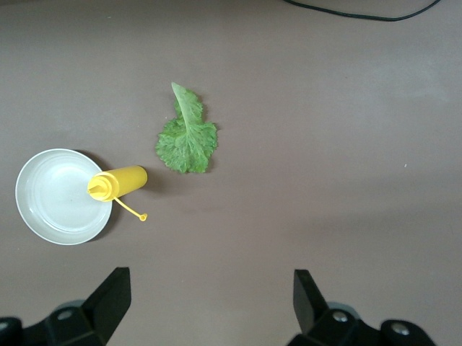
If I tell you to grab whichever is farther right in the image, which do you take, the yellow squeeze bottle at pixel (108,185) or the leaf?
the leaf
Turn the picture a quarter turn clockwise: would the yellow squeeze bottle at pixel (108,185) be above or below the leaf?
above
